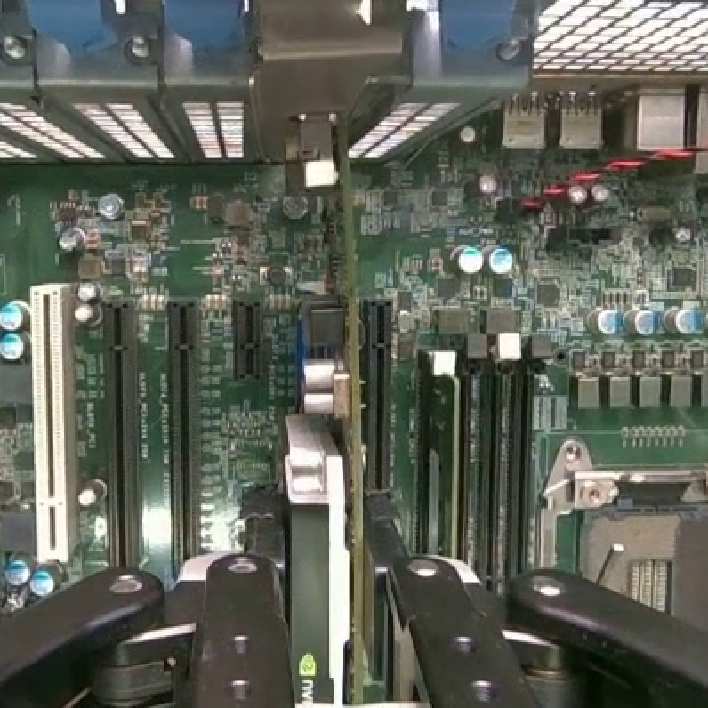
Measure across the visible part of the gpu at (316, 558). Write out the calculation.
True span ≈ 1.1 cm
Edges: (287, 559), (348, 557)
Span in the image = √((348 - 287)² + (559 - 557)²) = 61 px
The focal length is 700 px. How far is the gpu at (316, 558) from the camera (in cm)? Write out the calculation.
Distance = focal length × true span / span in the image = 700 × 1.1 / 61 = 12.6 cm
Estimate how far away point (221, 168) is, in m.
0.223
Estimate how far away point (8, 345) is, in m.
0.215
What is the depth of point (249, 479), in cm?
23.0
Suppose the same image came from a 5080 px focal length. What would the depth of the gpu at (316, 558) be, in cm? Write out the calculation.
Distance = focal length × true span / span in the image = 5080 × 1.1 / 61 = 91.6 cm
